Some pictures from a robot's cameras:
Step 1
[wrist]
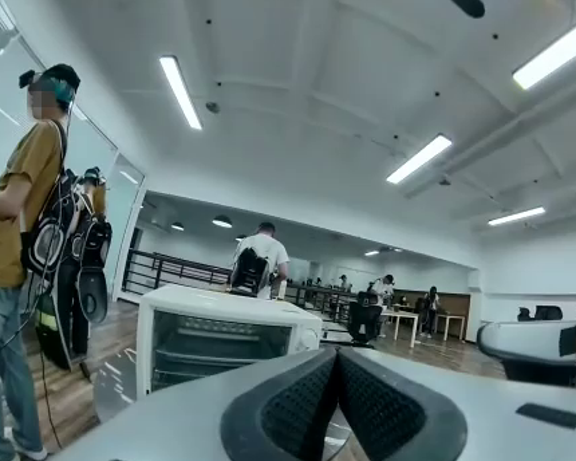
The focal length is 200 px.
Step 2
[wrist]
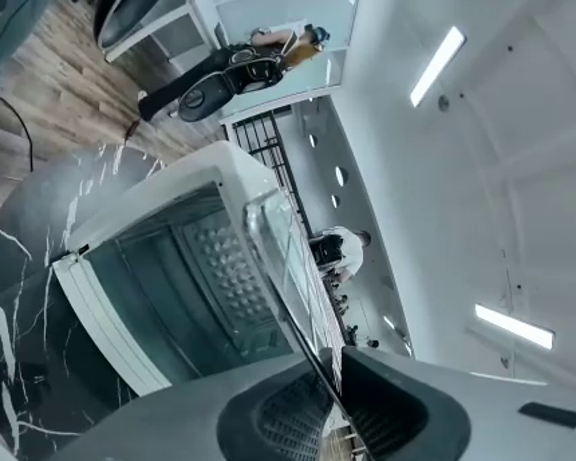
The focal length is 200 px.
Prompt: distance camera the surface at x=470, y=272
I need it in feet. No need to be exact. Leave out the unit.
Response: 8

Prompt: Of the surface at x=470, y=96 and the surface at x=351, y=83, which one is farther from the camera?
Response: surface at x=351, y=83

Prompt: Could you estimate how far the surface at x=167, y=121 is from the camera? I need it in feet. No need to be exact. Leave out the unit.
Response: 6

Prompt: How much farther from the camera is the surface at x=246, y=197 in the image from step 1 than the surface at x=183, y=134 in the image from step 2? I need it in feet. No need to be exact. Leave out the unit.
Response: 5

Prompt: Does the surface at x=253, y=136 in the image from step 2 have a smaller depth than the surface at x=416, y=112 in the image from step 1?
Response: No

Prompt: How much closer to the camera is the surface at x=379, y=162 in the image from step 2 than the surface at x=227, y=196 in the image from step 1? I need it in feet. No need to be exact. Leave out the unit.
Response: 2

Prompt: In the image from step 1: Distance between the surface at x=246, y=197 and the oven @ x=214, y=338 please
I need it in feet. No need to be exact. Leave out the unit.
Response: 11

